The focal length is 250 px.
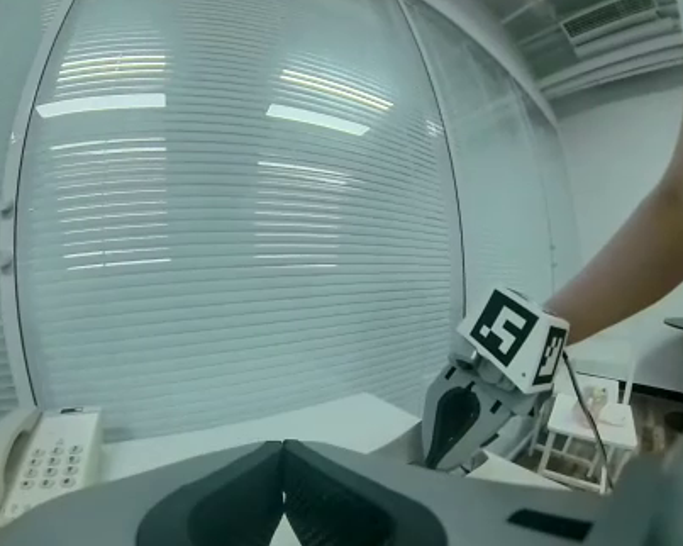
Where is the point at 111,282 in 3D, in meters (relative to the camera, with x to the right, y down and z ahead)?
(-0.369, -0.002, 0.314)

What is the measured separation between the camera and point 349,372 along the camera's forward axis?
0.553 m

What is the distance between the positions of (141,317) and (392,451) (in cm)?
43.0

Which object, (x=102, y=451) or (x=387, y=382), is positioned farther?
(x=387, y=382)

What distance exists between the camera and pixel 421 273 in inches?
28.22

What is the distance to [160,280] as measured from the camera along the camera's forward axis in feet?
1.185

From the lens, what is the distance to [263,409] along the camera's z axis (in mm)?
427

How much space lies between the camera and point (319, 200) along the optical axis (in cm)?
55.6

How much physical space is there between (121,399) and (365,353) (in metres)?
0.514

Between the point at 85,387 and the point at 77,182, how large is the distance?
1.175 feet

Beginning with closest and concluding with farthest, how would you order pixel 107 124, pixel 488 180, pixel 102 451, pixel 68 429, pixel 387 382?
1. pixel 68 429
2. pixel 102 451
3. pixel 107 124
4. pixel 387 382
5. pixel 488 180

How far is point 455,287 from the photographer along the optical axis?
2.651 feet

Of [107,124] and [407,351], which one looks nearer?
[107,124]

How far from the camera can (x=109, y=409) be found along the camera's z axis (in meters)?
0.273

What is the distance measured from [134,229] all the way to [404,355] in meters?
0.670

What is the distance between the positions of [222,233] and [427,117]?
2.585 feet

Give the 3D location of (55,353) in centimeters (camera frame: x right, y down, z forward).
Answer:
(-45.4, 10.7, 23.8)

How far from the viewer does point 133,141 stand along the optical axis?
35.6 centimetres

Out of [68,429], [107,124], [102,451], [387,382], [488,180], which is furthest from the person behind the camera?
[488,180]

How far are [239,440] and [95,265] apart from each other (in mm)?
383

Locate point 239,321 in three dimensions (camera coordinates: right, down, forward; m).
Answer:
(-0.183, 0.084, 0.430)

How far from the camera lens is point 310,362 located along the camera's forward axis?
50.0cm
